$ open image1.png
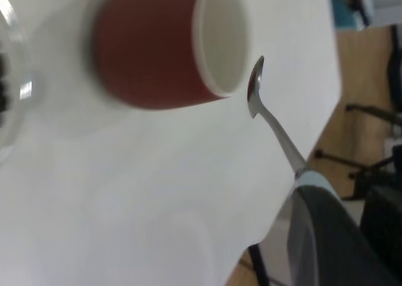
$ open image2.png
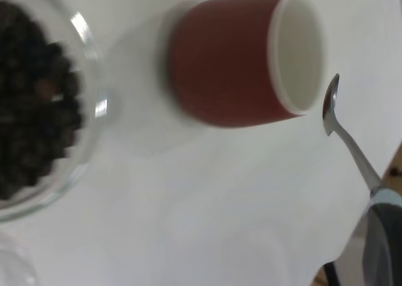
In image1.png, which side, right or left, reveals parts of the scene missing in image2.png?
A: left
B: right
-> B
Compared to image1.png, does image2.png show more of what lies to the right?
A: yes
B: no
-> B
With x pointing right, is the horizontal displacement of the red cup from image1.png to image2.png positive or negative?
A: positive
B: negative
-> A
